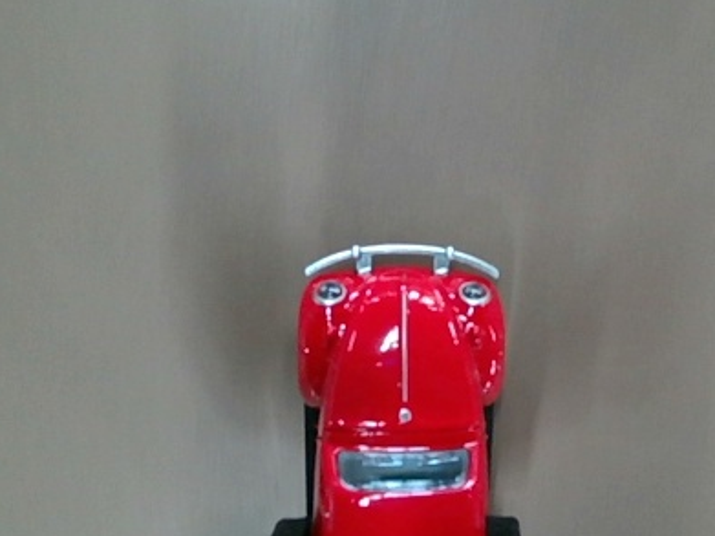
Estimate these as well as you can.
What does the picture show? A shiny red toy car with a silver bumper, seen from above on a plain surface.
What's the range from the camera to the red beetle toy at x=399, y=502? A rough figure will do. 133 mm
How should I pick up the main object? Gently, by its sides
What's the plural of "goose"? Geese
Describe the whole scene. A glossy red toy car sits at the bottom of the view, its front pointing toward the top and its rear cut off by the edge. The plain grey-brown surface around it is otherwise empty, with soft shadows on either side of the car.
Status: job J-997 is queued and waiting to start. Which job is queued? J-997
